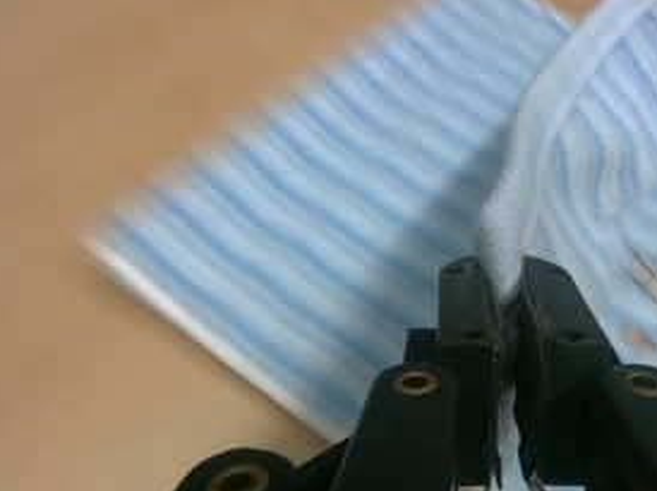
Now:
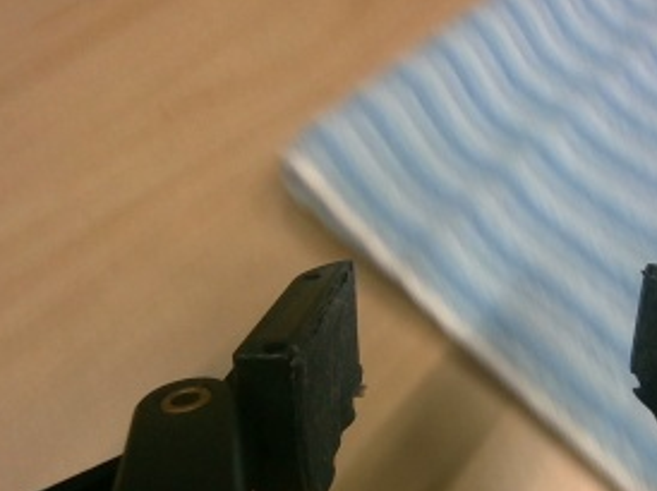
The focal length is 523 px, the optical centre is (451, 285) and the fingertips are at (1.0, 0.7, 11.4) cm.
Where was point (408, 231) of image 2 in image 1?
[218, 307]
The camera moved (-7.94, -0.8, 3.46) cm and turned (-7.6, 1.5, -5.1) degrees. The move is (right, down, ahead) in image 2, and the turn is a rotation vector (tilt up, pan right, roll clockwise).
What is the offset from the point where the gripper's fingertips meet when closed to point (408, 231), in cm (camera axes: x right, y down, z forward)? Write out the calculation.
Same point in image 1: (218, 307)
Lens distortion: small
With the camera's turn undone = (218, 307) rotated by (7.6, -1.5, 5.1) degrees = (202, 216)
Shift in x = 202 - 408 = -206 px
Pixels from centre = 202 - 451 = -249 px
Depth = (focal length * move right - pixels from centre * move ahead) / shift = (523 * (-7.94) - (-249) * 3.46) / (-206) = (-4152.62 - (-861.54)) / (-206) = -3291.08 / (-206) = 16.0 cm
Right of the camera = (x - centre x) * depth / focal length = (408 - 451) * 16.0 / 523 = -1.3 cm
Down from the camera = (y - centre y) * depth / focal length = (231 - 285) * 16.0 / 523 = -1.7 cm
Offset = (right, down, depth) - fingertips = (-1.3, -1.7, 16.0) - (1.0, 0.7, 11.4) = (-2.3, -2.4, 4.6) cm
Between the fingers? no
